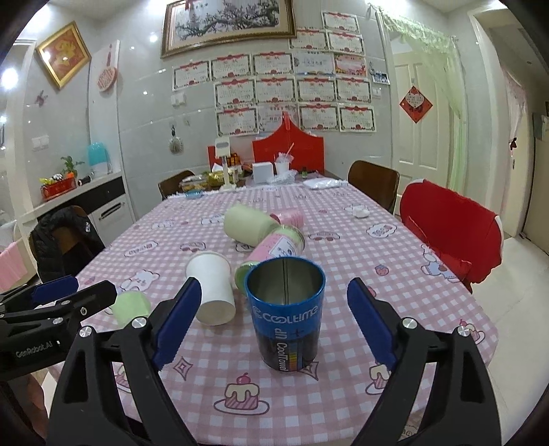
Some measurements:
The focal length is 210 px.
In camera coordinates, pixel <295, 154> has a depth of 44.7 inches.
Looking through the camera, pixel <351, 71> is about 43.3 inches away.
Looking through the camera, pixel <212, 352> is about 8.3 inches away.
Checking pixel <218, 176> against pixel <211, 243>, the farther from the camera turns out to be pixel <218, 176>.
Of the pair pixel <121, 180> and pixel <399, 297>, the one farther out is pixel <121, 180>.
